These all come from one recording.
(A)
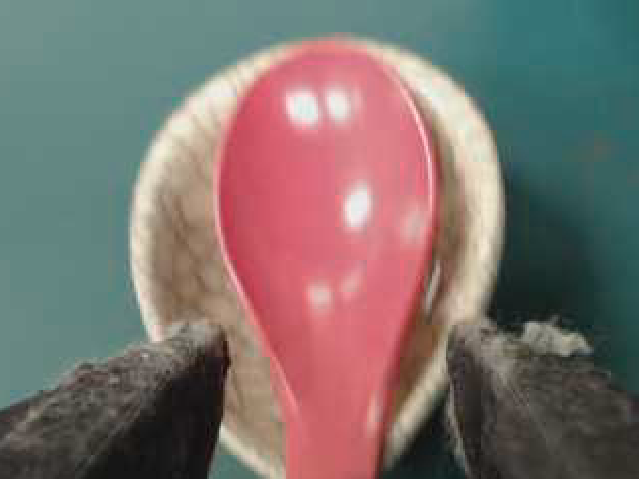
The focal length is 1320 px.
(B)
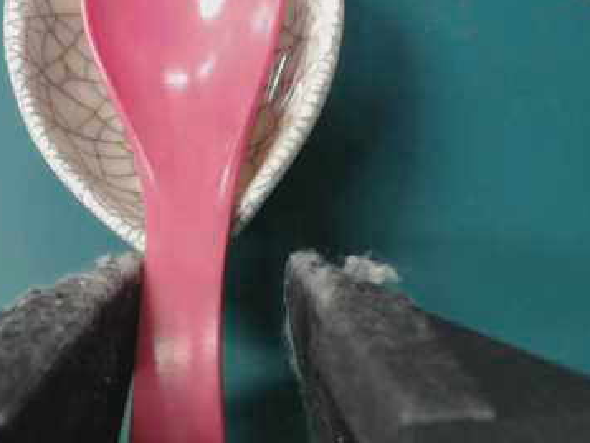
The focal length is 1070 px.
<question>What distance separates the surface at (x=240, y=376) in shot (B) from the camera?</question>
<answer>Estimated at 0.183 m.</answer>
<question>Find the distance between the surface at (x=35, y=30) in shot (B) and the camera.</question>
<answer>Roughly 0.197 m.</answer>
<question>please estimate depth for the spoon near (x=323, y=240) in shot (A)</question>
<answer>About 0.216 m from the camera.</answer>
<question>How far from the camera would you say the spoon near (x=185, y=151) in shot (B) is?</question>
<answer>Estimated at 0.185 m.</answer>
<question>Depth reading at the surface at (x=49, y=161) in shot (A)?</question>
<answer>Looks like 0.271 m.</answer>
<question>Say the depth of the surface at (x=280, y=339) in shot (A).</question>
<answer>Approximately 0.205 m.</answer>
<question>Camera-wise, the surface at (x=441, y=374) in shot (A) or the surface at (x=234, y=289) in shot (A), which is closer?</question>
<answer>Pretty sure it's the surface at (x=441, y=374) in shot (A).</answer>
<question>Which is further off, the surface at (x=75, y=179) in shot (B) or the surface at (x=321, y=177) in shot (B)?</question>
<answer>It's the surface at (x=321, y=177) in shot (B).</answer>
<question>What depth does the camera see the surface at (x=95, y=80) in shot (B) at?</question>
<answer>Estimated at 0.201 m.</answer>
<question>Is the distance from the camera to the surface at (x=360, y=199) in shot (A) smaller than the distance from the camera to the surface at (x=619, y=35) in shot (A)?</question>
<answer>Yep</answer>
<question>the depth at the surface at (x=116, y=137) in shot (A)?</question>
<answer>Maybe 0.273 m.</answer>
